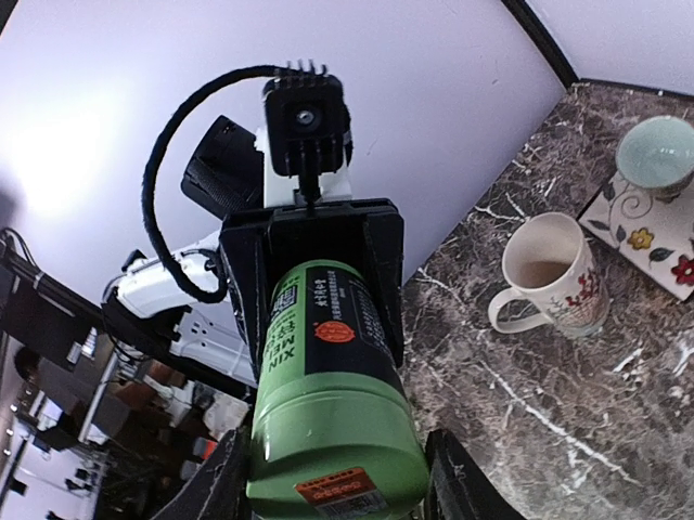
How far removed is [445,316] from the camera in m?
0.585

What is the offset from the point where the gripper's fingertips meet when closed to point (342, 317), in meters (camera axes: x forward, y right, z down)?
(0.031, 0.001, -0.033)

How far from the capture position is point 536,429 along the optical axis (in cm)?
35.8

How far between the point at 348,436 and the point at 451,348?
0.496 m

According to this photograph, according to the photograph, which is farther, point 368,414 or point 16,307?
point 16,307

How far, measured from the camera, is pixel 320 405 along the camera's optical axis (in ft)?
0.290

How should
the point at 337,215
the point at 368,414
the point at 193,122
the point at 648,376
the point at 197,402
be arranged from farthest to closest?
the point at 197,402
the point at 193,122
the point at 648,376
the point at 337,215
the point at 368,414

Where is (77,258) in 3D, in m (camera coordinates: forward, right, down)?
(0.615, -0.515, -0.005)

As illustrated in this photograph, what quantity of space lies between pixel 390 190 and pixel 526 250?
34.6cm

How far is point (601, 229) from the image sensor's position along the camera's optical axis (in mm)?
403

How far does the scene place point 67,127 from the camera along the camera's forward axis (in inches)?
20.11

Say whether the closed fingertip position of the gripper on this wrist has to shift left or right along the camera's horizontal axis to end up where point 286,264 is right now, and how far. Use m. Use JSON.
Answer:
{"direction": "left", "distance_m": 0.027}

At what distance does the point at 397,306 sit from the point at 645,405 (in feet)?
1.097

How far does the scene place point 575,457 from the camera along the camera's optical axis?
0.300 meters

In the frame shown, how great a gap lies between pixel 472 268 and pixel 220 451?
57.3 cm

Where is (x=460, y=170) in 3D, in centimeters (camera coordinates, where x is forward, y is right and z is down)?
(67.9, 23.9, -17.5)

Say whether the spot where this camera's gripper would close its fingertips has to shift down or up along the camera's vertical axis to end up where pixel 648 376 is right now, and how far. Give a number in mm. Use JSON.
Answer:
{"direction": "down", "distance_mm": 69}

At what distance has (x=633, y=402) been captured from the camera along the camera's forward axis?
0.918 ft

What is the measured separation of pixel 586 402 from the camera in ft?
1.069

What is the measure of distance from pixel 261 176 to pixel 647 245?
1.434 ft

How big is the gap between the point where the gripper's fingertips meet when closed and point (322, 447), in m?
0.019

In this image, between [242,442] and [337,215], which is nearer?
[242,442]

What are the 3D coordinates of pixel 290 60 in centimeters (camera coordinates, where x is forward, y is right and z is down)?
(55.0, -7.7, -33.2)

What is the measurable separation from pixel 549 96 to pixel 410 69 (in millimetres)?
321

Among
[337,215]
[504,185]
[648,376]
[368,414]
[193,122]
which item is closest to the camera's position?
[368,414]

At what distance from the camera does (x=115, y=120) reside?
1.740 ft
